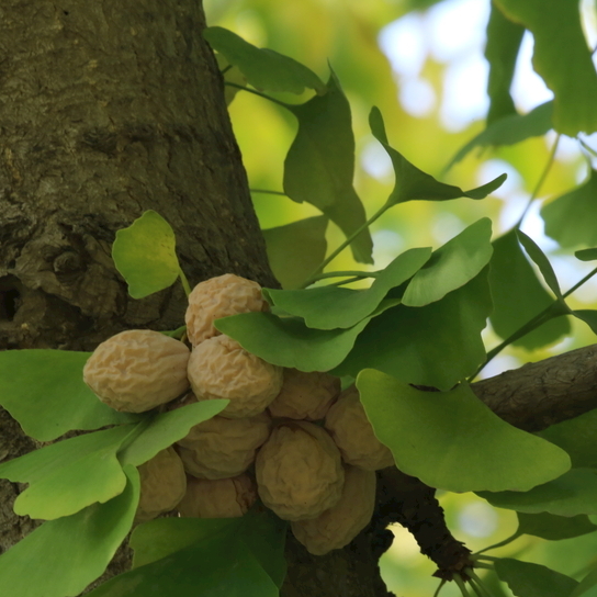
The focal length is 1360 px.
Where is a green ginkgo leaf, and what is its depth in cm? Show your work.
Location: (454, 437)
Opposite edges: (362, 402), (555, 477)
Size in the image = sqrt((555 - 362)^2 + (477 - 402)^2) = 207 px
Actual size ≈ 4.9 cm
Distance from the camera = focal length * actual size / size in the image = 1360 * 4.9 / 207 = 32.2 cm
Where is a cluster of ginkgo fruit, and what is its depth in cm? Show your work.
Location: (250, 431)
Opposite edges: (116, 335), (370, 515)
Size in the image = sqrt((370 - 116)^2 + (515 - 335)^2) = 311 px
Actual size ≈ 7.6 cm
Distance from the camera = focal length * actual size / size in the image = 1360 * 7.6 / 311 = 33.2 cm
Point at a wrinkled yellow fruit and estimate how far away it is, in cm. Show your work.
Location: (138, 370)
Opposite edges: (85, 378), (188, 364)
Size in the image = sqrt((188 - 85)^2 + (378 - 364)^2) = 104 px
Actual size ≈ 2.5 cm
Distance from the camera = focal length * actual size / size in the image = 1360 * 2.5 / 104 = 32.7 cm
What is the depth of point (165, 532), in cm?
33.7
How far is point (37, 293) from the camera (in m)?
0.372
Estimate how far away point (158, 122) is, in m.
0.400
